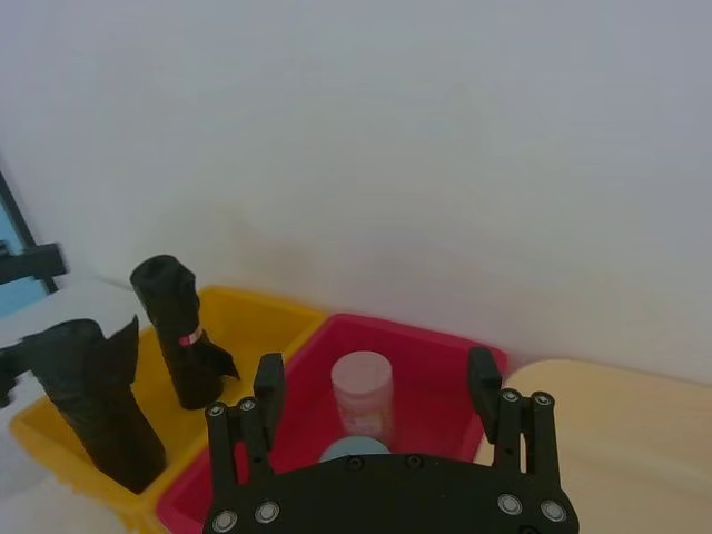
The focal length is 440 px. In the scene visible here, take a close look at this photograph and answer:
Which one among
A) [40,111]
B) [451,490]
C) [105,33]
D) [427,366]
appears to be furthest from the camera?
[40,111]

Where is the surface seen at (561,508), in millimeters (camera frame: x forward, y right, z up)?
(92, 43, -52)

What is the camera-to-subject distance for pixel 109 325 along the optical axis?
0.592 meters

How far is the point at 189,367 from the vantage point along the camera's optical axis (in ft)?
1.380

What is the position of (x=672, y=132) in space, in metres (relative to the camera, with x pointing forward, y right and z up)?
(0.265, 0.193, 0.082)

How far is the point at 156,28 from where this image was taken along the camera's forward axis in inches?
17.09

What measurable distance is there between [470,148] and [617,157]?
3.94 inches

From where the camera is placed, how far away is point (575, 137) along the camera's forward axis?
0.294m

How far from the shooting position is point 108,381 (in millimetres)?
311

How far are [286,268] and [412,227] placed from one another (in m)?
0.170

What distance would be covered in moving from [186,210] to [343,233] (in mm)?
227

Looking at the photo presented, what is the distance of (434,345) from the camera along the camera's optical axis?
408 mm

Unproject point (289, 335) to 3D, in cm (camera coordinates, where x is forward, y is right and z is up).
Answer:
(48.9, -7.6, -7.6)

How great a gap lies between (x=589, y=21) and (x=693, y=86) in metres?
0.071

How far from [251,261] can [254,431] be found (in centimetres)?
41.0

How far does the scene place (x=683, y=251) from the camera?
0.292 metres

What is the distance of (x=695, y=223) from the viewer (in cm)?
28.1

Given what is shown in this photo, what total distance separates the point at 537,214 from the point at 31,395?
55.1 centimetres

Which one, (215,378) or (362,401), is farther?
(215,378)

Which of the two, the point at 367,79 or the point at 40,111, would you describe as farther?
the point at 40,111

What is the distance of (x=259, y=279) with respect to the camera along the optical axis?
0.527 m

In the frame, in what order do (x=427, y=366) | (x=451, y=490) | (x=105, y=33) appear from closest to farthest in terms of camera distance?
1. (x=451, y=490)
2. (x=427, y=366)
3. (x=105, y=33)
